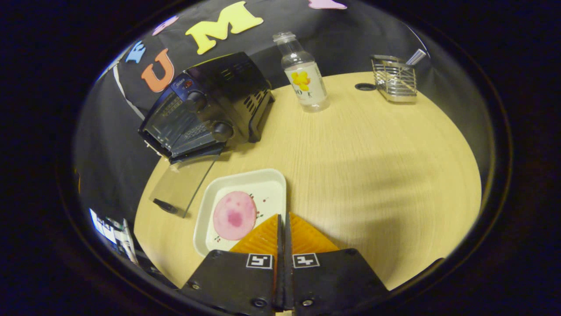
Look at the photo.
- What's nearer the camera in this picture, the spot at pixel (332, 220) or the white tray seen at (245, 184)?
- The spot at pixel (332, 220)
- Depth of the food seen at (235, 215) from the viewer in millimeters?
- 170 mm
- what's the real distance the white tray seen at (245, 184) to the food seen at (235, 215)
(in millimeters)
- 56 mm
